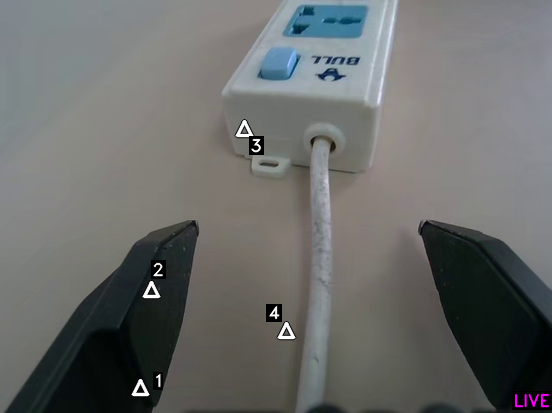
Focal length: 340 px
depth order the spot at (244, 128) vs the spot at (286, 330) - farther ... the spot at (244, 128)
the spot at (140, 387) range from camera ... 6.4 cm
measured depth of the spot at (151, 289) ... 6.7 cm
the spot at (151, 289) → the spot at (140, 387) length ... 1.8 cm
